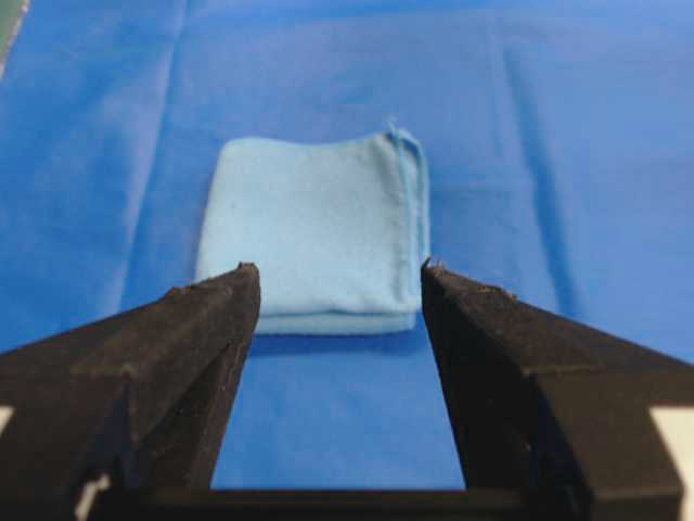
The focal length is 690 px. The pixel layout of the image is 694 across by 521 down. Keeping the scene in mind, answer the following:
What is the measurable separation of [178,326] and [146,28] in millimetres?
575

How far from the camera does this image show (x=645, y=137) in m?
0.474

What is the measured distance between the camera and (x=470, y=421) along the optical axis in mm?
130

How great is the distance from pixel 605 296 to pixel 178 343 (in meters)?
0.349

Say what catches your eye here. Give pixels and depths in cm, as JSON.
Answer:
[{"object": "towel", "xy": [316, 232], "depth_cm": 45.5}]

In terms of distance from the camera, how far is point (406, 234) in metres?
0.445

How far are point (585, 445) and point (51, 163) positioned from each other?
518 mm

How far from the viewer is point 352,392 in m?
0.391

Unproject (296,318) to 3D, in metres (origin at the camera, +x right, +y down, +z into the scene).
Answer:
(-0.023, 0.038, 0.416)

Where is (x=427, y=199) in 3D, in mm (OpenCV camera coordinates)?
(62, -38, 460)

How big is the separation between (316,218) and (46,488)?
383mm

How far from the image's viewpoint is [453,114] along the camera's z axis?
51.1cm

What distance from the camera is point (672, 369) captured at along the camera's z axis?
0.094 meters

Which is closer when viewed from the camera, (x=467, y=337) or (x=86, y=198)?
(x=467, y=337)

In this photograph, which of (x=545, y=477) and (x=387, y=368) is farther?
(x=387, y=368)

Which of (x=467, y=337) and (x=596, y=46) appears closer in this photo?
(x=467, y=337)

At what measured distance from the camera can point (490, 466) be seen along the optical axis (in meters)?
0.121

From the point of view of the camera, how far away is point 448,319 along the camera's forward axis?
0.452ft
